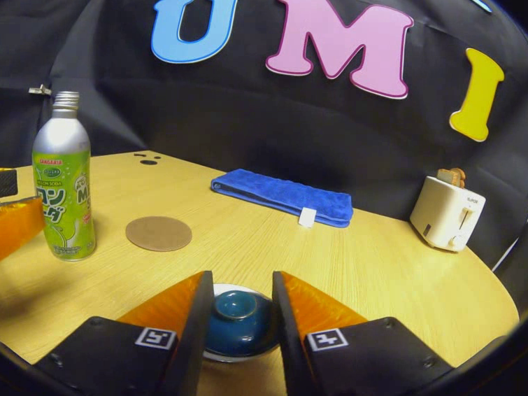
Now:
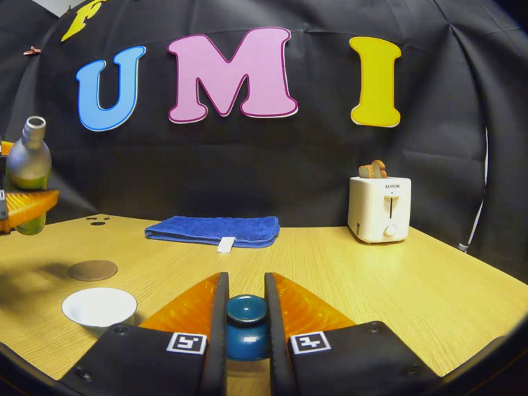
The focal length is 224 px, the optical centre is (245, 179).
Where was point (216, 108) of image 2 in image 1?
[323, 68]
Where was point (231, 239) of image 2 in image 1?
[313, 212]
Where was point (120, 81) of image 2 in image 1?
[211, 17]
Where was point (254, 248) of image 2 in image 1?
[335, 227]
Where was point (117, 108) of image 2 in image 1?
[203, 42]
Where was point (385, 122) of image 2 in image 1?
[475, 135]
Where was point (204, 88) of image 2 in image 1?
[314, 45]
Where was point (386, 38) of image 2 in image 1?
[494, 60]
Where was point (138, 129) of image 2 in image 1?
[224, 68]
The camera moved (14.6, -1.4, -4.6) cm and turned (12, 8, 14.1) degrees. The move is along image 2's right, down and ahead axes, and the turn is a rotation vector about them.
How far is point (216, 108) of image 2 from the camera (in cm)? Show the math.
In image 1: (323, 68)
Lens distortion: too large to triangulate
Depth by eye ≈ 64.4 cm
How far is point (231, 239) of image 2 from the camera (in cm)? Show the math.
In image 1: (313, 212)
Lens distortion: too large to triangulate
Depth by eye ≈ 53.3 cm
